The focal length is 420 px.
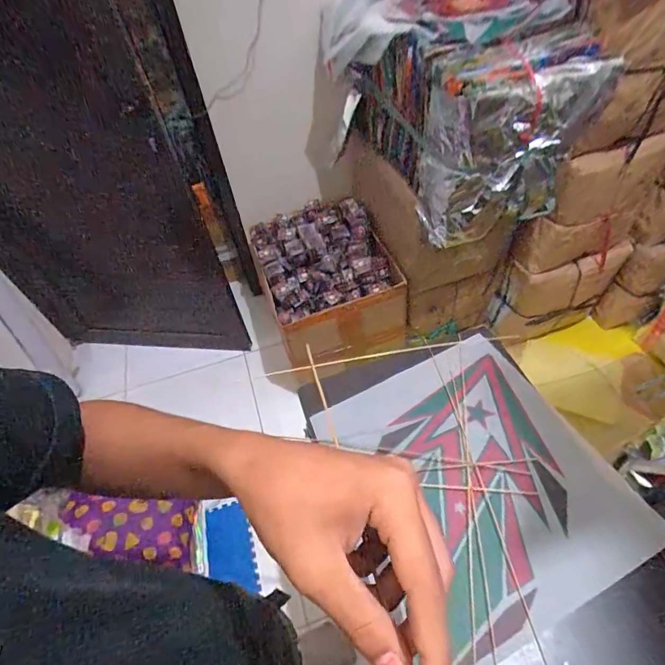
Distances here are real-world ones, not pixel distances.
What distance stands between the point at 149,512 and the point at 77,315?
1803mm

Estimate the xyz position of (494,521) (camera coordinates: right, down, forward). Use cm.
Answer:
(23.4, 27.4, 60.3)

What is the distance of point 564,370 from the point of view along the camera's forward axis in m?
1.55

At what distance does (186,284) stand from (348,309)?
889 mm

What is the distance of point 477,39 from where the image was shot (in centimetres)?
87.8

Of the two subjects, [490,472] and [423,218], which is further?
[423,218]

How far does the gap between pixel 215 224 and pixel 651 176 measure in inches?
61.66

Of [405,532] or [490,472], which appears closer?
[405,532]

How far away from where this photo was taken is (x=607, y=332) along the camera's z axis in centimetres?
171.2

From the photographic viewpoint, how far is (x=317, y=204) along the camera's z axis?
5.117 ft

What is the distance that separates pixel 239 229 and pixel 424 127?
1024 mm

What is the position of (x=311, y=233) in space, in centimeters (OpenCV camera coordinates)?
(-7.6, -35.9, 150.8)

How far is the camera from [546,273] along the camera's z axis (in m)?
1.42

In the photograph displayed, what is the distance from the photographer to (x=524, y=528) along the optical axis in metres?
0.59

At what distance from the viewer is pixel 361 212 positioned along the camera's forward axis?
1477 millimetres

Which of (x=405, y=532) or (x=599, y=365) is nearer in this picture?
(x=405, y=532)

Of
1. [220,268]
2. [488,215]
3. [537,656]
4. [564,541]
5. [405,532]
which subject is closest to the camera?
[405,532]

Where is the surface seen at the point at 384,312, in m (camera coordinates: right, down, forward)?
(0.171, -0.066, 1.382)

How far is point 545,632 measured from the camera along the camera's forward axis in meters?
0.52

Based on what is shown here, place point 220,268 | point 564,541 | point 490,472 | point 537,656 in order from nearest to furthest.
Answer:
point 537,656
point 564,541
point 490,472
point 220,268

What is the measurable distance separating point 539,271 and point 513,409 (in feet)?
2.86

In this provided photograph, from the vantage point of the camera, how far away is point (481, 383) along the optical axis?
29.62 inches

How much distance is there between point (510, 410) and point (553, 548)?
0.702ft
